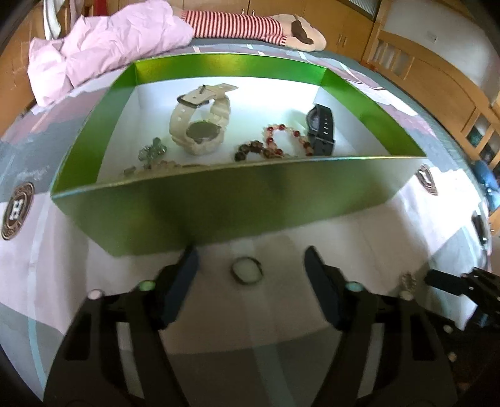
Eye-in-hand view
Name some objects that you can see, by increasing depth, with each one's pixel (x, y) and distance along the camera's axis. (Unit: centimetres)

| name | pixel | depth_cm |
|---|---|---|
| green box | [153, 213] | 7.8 |
| small silver jewelry | [246, 270] | 11.9 |
| beige wristwatch | [200, 137] | 16.5 |
| black wristwatch | [319, 120] | 18.0 |
| brown beaded bracelet | [256, 146] | 18.4 |
| red beaded bracelet | [270, 143] | 19.4 |

